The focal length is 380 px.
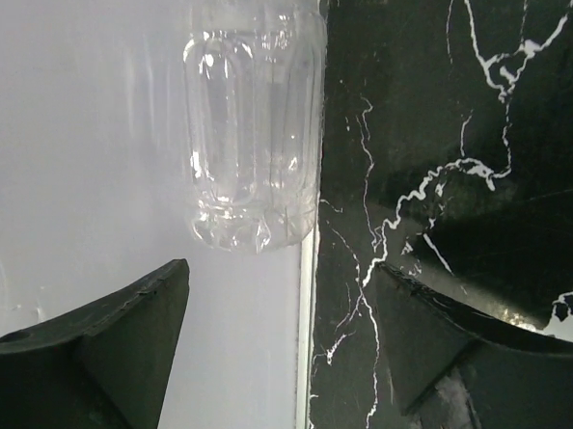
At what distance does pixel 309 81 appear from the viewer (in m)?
0.160

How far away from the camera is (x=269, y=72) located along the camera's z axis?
6.00 inches

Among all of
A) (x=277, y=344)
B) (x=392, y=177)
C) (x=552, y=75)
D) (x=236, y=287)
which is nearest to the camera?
(x=552, y=75)

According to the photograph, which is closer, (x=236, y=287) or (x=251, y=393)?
(x=236, y=287)

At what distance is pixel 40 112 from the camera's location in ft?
0.427

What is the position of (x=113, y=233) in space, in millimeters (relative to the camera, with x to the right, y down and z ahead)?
(-75, 8, 162)

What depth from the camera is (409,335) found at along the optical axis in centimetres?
10.5

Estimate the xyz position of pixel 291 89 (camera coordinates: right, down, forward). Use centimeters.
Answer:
(0.2, -5.3, 15.9)

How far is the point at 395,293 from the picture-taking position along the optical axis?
0.385ft

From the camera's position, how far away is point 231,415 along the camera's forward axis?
0.811ft

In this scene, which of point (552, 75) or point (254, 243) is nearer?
point (552, 75)

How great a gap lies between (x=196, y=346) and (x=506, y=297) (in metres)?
0.158

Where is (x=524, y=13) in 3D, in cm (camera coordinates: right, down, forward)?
(6.9, -5.8, 10.9)

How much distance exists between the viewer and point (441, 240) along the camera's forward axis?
14.5cm

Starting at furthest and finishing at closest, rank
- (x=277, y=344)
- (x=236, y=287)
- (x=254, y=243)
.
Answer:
(x=277, y=344) → (x=236, y=287) → (x=254, y=243)

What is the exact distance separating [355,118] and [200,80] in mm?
68

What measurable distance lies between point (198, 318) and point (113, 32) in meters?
0.143

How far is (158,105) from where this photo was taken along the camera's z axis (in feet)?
0.527

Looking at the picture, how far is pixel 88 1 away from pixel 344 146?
11.1 centimetres

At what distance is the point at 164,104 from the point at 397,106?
97 millimetres

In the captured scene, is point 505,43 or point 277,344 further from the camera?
point 277,344

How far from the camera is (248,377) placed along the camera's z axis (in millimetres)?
246

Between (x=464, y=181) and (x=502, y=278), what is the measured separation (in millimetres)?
37
